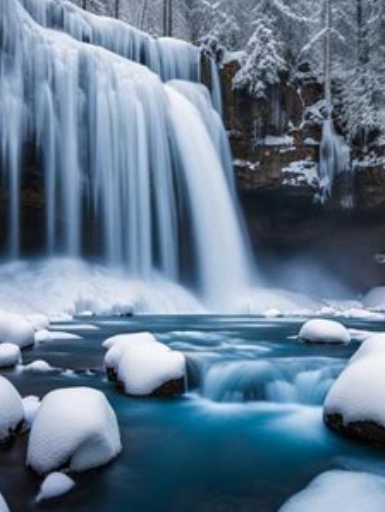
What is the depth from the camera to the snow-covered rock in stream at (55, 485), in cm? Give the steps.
Edges: (35, 497), (75, 483)
Actual span parallel to the image plane ≈ 22.8 cm
Span in pixels = √((75 − 35)² + (497 − 483)²) = 42 px
Focal length ≈ 410 px
Distance = focal length × actual span / span in pixels = 410 × 22.8 / 42 = 222.6 cm
